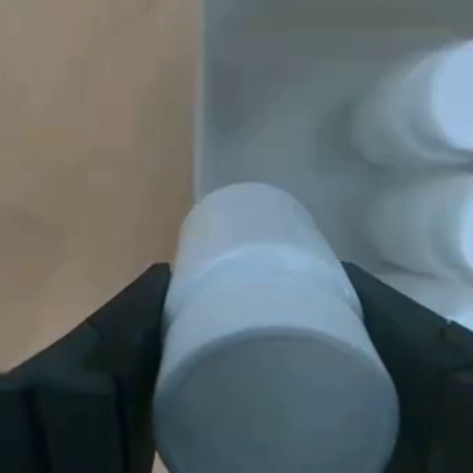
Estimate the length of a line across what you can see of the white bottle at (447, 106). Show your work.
Real size ≈ 3.6 cm
Edge pixels: (432, 52), (463, 162)
Size in the image = √((463 − 432)² + (162 − 52)²) = 114 px
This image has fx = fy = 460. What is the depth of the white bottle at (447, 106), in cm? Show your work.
Distance = focal length × real size / size in the image = 460 × 3.6 / 114 = 14.5 cm
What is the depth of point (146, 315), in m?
0.08
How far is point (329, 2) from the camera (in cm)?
20.8
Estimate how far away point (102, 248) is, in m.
0.21
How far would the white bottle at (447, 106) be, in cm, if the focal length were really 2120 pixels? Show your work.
Distance = focal length × real size / size in the image = 2120 × 3.6 / 114 = 66.9 cm
